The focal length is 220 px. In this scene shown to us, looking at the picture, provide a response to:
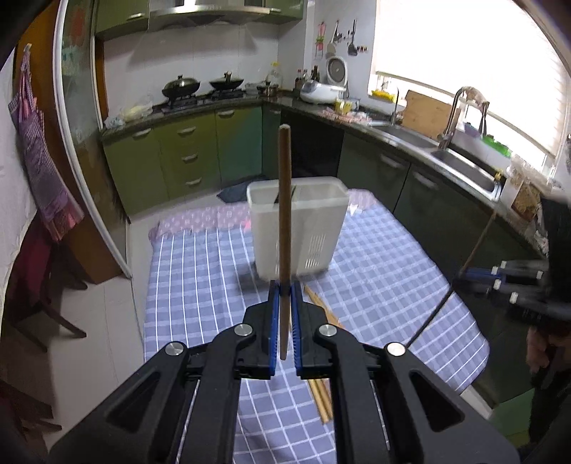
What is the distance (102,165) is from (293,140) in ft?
4.554

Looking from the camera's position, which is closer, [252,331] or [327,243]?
[252,331]

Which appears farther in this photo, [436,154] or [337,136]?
[337,136]

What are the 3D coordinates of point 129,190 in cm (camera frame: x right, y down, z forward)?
(-120.7, -34.0, 139.0)

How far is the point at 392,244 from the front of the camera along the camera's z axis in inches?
18.53

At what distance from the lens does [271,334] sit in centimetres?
7.7

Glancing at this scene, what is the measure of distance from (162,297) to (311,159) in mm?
1248

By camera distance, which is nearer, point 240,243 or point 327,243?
point 327,243

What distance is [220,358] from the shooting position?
0.064 meters

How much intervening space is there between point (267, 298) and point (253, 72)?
7.533 feet

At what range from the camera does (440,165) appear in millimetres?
697

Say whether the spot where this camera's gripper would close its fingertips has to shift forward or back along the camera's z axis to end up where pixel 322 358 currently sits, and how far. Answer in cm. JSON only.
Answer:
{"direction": "back", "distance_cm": 6.2}

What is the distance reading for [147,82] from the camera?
130.3 cm

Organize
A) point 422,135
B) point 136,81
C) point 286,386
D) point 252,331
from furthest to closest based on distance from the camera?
point 136,81
point 422,135
point 286,386
point 252,331

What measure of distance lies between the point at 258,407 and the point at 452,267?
0.917 metres

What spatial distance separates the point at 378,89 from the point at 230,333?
5.827ft

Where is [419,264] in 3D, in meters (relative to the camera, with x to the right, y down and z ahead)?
(0.308, 0.069, 0.425)

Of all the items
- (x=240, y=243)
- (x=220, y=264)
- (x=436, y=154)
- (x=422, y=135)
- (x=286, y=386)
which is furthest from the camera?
(x=422, y=135)

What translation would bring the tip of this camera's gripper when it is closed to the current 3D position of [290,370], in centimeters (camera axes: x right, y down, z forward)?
(1.1, 16.0, 14.0)

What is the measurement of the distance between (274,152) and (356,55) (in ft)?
3.553

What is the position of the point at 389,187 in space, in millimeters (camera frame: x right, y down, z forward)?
(495, -214, 927)

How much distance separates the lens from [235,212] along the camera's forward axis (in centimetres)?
53.2

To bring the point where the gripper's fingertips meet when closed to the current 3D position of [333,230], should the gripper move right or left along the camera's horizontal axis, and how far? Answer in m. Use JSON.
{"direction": "right", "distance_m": 0.079}

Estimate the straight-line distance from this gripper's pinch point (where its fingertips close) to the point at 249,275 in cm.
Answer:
27.5

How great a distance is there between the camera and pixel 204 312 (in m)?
0.333

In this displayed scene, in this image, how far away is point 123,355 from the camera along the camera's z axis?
31.65 inches

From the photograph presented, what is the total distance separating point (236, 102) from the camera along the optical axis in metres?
1.447
